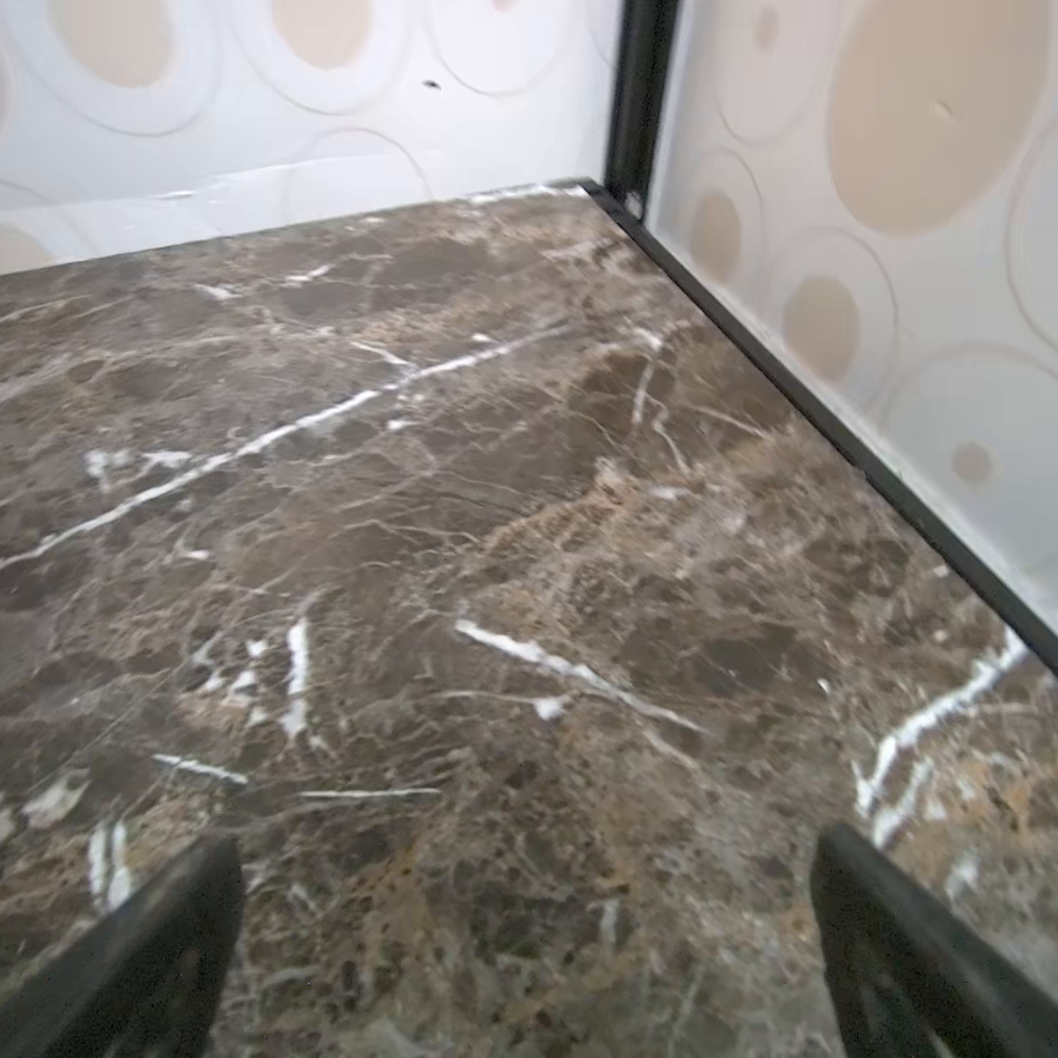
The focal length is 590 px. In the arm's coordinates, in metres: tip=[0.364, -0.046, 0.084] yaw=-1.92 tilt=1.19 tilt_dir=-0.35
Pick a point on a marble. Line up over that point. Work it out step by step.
Marble: at (340, 541)
Going straight down, the gripper lands at: (519, 945)
Gap right in the image ≈ -0.068 m
Gap up in the image ≈ 0.121 m
Image right, in the arm's axes = (cos(yaw), sin(yaw)) = (cos(-1.92), sin(-1.92)) = (-0.342, -0.940)
Image up, in the arm's axes = (-sin(yaw), cos(yaw)) = (0.940, -0.342)
Move = gap right × image right + gap up × image up = -0.068 × (-0.342, -0.940) + 0.121 × (0.940, -0.342) = (0.137, 0.023) m
Goal = tip + move = (0.364, -0.046) + (0.137, 0.023) = (0.501, -0.023) m
Distance to move = √(0.137² + 0.023²) = 0.139 m
Lined up to begin with (within 0.02 m)? 0.139 ≥ 0.02, so no
